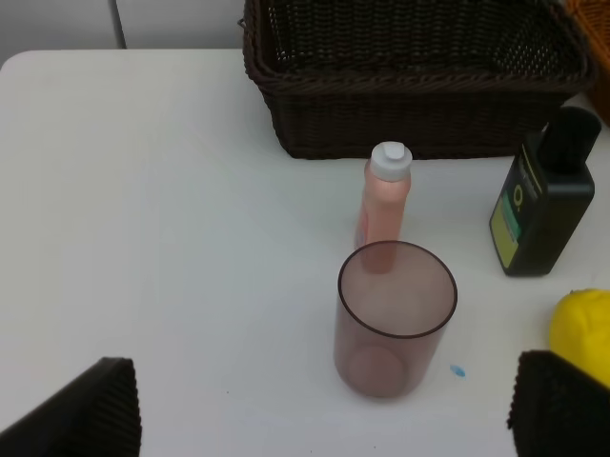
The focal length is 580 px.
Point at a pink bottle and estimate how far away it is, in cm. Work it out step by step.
Location: (385, 205)
Edge pixels: (363, 193), (405, 199)
Apparent size = sqrt((405 - 363)**2 + (199 - 193)**2) = 42 px
Real size ~ 3.1 cm
Depth = focal length * real size / apparent size = 580 * 3.1 / 42 = 42.8 cm
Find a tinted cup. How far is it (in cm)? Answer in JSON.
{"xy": [395, 320], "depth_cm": 37.6}
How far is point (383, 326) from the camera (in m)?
0.38
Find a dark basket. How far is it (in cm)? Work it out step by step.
Location: (411, 123)
Edge pixels: (252, 79), (591, 79)
Apparent size = 591 - 252 = 339 px
Real size ~ 28.1 cm
Depth = focal length * real size / apparent size = 580 * 28.1 / 339 = 48.1 cm
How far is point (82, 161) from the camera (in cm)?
55.3
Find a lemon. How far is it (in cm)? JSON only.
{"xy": [582, 324], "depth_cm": 38.0}
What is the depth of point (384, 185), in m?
0.39
